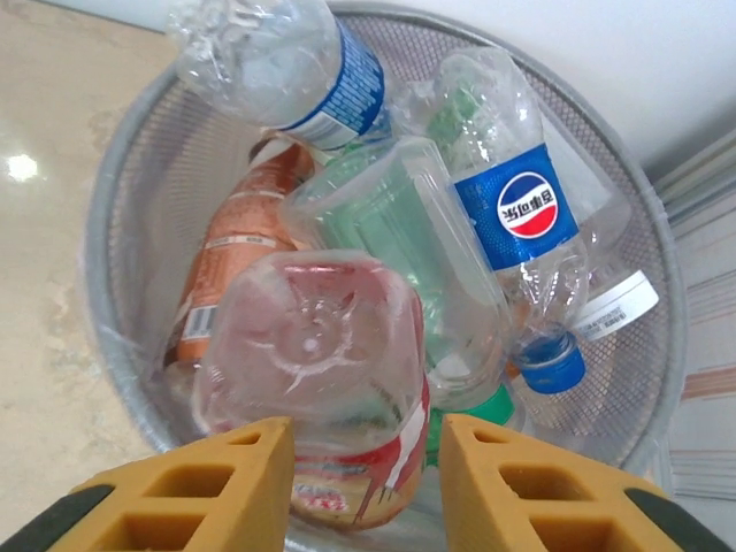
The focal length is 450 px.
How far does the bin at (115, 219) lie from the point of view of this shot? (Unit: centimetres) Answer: That's 16.9cm.
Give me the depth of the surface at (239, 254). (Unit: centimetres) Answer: Roughly 19.3cm from the viewpoint.
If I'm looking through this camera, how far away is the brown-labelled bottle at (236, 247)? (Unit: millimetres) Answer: Roughly 195mm.
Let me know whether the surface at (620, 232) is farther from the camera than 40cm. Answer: No
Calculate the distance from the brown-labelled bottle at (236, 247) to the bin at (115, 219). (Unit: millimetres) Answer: They're about 47mm apart.
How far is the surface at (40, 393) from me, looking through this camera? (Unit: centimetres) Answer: Its depth is about 38.4cm.
